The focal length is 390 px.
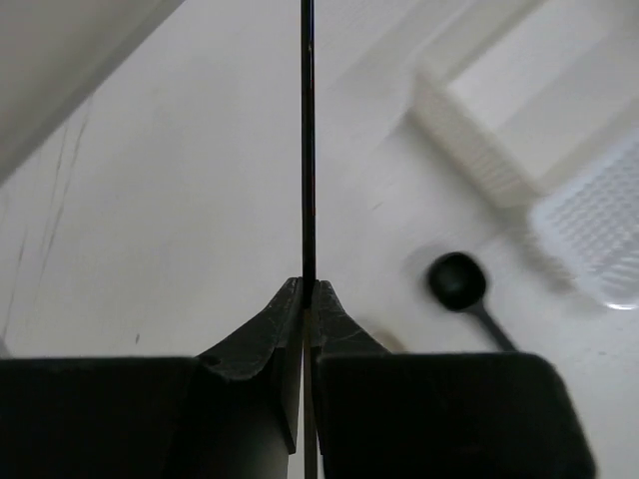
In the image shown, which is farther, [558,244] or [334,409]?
[558,244]

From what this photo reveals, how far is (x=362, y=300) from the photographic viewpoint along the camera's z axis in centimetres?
34.1

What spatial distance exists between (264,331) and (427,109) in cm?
29.1

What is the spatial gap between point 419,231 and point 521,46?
0.555 feet

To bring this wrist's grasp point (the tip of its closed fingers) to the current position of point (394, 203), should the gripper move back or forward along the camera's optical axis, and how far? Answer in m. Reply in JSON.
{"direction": "forward", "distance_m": 0.186}

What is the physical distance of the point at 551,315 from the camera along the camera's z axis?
31.5 centimetres

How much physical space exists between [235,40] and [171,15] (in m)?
0.07

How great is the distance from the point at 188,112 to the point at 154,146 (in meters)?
0.05

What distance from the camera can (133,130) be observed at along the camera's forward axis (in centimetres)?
37.7

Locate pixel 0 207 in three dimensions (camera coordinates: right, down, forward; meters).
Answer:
(-0.339, -0.040, 0.407)

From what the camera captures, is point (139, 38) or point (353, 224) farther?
point (139, 38)

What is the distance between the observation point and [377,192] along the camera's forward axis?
0.34 metres

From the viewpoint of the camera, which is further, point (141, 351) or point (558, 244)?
point (141, 351)

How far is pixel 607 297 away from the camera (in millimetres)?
307

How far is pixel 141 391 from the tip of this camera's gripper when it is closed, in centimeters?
11.8

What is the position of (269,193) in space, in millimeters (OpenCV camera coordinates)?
(-48, -47, 355)

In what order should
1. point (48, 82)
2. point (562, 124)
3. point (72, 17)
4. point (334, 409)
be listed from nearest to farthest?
point (334, 409), point (562, 124), point (72, 17), point (48, 82)

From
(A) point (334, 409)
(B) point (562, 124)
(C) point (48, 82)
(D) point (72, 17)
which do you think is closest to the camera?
(A) point (334, 409)

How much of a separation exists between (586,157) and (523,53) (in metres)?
0.10

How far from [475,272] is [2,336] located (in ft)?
1.58

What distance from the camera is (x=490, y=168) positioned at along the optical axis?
31.7 centimetres

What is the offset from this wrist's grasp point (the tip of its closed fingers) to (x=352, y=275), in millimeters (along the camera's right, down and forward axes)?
(33, 11, 193)

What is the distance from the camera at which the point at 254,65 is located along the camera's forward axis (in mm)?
355

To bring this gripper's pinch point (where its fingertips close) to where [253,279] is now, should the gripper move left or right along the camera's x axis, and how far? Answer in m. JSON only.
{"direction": "left", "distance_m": 0.058}

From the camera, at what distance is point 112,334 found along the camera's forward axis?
1.263 feet

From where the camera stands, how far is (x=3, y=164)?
1.333ft

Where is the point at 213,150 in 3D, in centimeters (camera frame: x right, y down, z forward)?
(-10.2, -8.8, 36.3)
